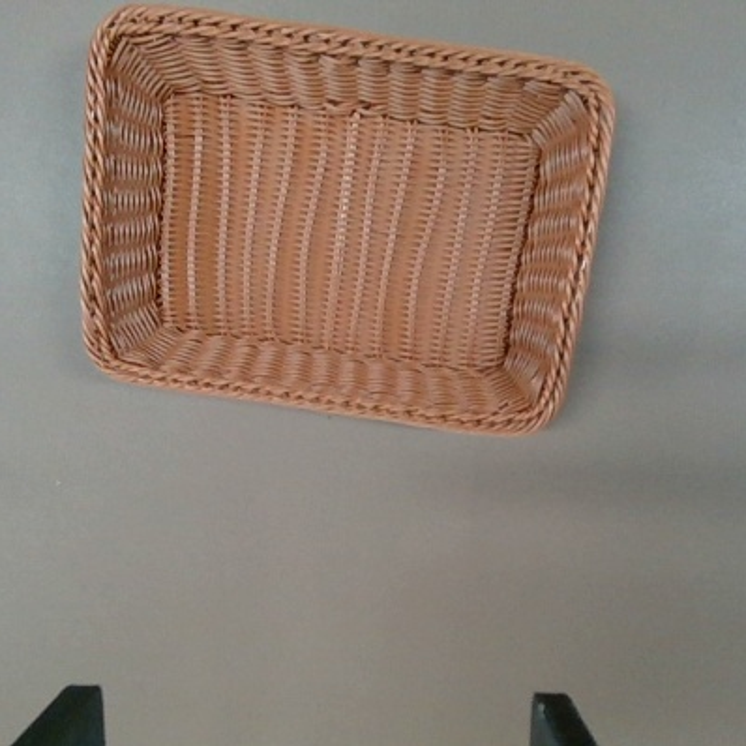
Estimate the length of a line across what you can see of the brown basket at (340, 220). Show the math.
Actual size ≈ 34.3 cm
Opposite edges: (85, 186), (590, 256)
Apparent size = √((590 − 85)² + (256 − 186)²) = 510 px
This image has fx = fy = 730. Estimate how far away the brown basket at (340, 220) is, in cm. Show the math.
Distance from the camera = focal length × actual size / apparent size = 730 × 34.3 / 510 = 49.1 cm
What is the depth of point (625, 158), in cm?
52.4
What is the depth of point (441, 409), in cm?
52.6
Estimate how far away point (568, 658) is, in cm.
63.2
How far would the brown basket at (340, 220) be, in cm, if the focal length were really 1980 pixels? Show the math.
Distance from the camera = focal length × actual size / apparent size = 1980 × 34.3 / 510 = 133.2 cm
